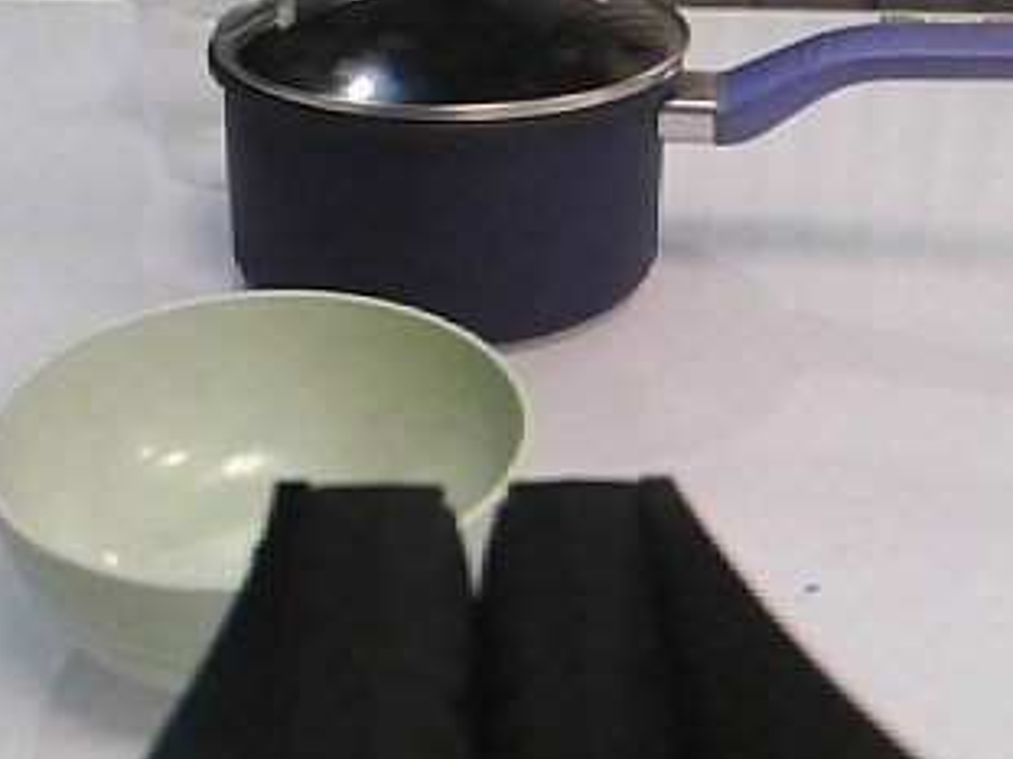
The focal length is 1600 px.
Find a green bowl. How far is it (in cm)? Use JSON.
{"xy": [245, 467], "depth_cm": 46.6}
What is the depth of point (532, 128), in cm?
50.9
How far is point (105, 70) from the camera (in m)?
0.825
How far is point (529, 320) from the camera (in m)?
0.545
